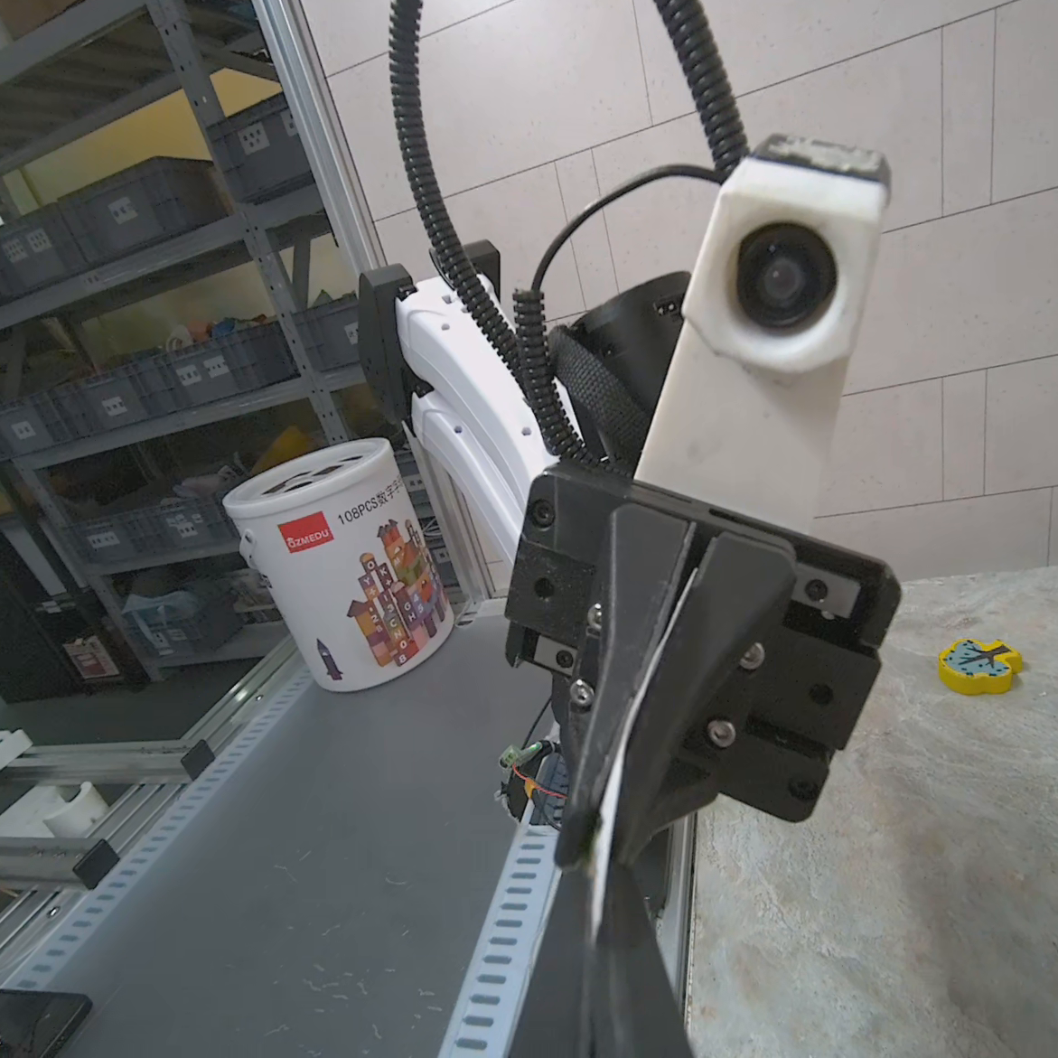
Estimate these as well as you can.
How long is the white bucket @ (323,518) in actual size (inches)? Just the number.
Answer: 10.5
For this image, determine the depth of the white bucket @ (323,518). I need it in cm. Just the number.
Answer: 61.7
